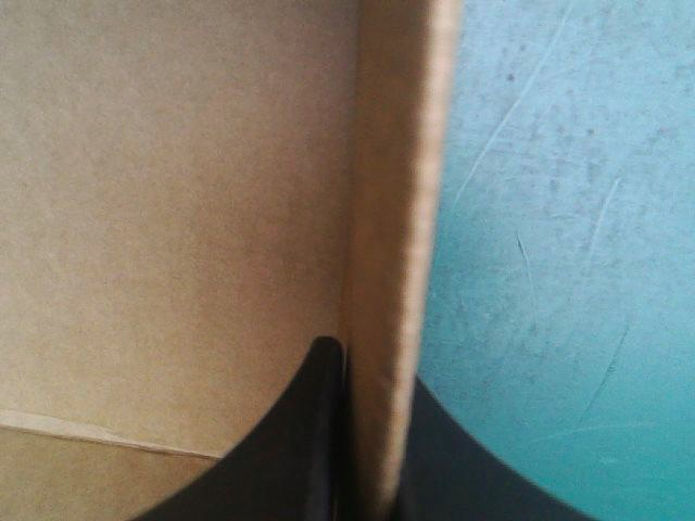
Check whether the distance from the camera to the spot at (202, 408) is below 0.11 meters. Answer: Nope
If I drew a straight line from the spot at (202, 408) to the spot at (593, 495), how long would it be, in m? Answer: 0.147 meters
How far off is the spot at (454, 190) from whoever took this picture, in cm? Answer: 18.0 centimeters
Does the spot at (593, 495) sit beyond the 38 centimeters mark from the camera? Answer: Nope
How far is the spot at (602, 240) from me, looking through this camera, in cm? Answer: 18.1 centimeters
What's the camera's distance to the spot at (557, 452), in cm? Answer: 19.7 centimeters
